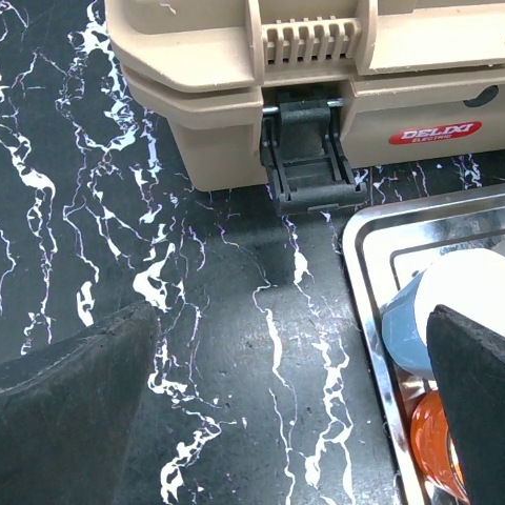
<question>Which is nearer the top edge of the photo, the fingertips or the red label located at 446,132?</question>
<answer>The red label located at 446,132</answer>
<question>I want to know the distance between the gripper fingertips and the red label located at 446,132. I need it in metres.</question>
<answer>Around 0.276m</answer>
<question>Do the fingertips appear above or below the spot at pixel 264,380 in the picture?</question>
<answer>Above</answer>
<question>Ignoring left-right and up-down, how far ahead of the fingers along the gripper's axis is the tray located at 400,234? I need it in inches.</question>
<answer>Around 7.7in</answer>
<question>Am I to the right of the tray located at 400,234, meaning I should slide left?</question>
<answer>No</answer>
